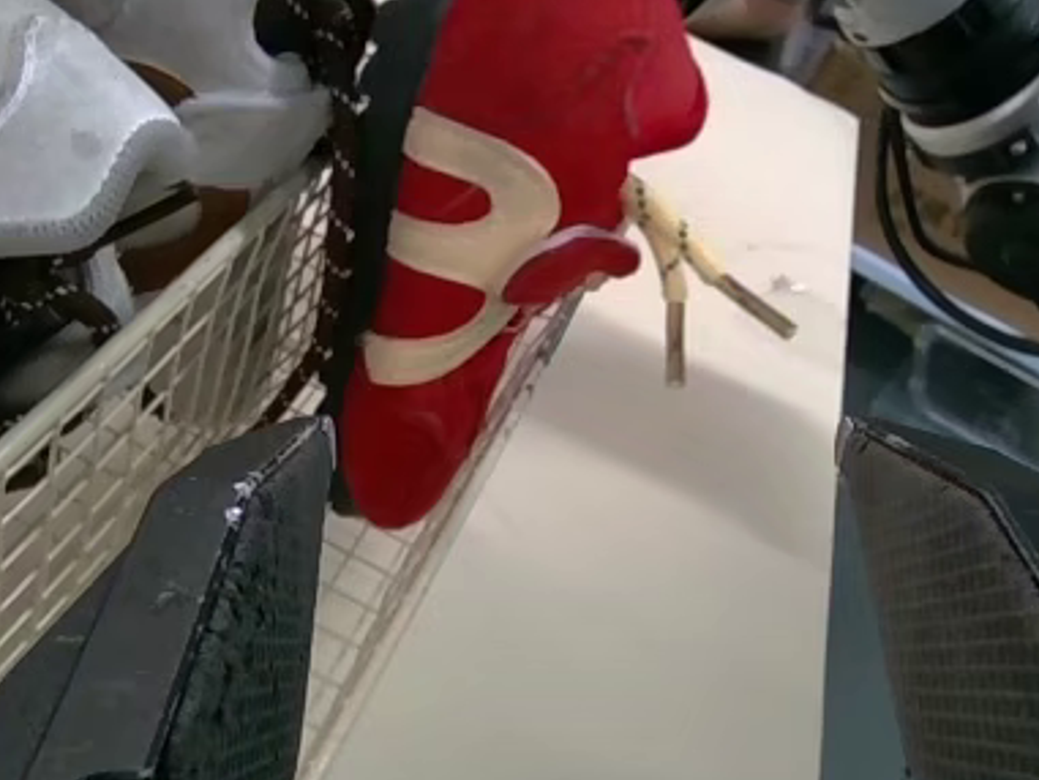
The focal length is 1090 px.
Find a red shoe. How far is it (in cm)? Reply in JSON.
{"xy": [554, 75], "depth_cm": 19.3}
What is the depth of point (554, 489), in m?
0.40
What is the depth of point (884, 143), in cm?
43.7
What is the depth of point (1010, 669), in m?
0.07
